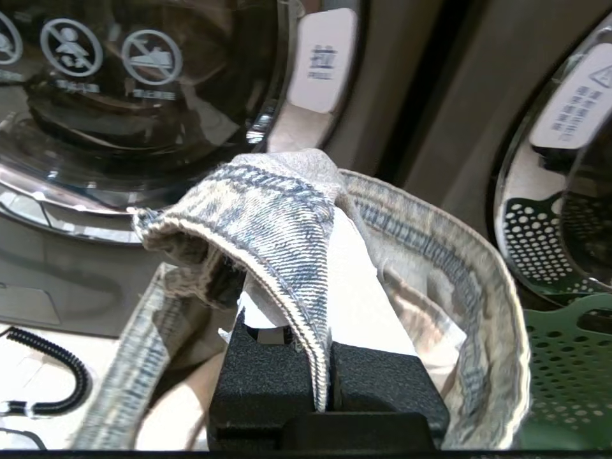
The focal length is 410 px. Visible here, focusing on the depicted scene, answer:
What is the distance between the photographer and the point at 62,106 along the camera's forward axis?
410 mm

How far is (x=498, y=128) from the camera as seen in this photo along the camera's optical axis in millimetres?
434

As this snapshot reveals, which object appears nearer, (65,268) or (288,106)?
(288,106)

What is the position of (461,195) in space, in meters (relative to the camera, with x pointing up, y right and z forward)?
(0.039, 0.178, 0.495)

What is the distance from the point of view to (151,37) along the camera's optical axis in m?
0.371

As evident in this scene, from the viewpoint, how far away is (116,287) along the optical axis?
0.618 meters

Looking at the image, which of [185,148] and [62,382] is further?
[62,382]

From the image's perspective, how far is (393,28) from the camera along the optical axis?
38.6 centimetres

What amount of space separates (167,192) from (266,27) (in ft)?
0.732

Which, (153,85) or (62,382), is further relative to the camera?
(62,382)

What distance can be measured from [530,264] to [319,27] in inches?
15.83

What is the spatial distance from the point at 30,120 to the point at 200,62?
202mm

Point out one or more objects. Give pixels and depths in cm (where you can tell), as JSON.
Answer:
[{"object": "faded blue denim garment", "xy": [273, 203]}, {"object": "green perforated laundry basket", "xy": [579, 357], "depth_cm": 66.4}]

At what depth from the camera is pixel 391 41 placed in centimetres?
39.5

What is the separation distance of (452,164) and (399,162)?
2.70 inches

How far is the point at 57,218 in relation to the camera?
495mm

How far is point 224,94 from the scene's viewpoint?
1.374 feet

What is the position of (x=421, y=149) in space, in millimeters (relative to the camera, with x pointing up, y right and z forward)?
(92, 131, 488)
